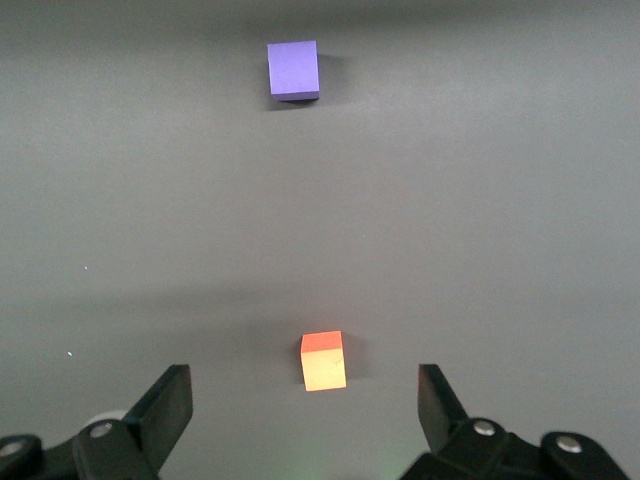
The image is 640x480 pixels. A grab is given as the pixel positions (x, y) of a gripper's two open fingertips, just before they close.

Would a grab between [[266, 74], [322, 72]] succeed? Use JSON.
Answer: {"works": true}

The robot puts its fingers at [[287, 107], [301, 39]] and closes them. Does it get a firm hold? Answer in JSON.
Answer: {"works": true}

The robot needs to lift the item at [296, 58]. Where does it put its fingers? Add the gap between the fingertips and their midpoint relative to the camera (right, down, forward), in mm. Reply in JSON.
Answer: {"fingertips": [[264, 76], [325, 71]], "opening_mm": 81, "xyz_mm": [-37, -222, 512]}

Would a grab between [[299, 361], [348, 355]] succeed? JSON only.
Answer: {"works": true}

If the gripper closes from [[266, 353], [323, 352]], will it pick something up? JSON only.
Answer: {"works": false, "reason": "finger_hits_object"}

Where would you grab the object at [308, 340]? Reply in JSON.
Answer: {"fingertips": [[297, 361], [349, 356]]}

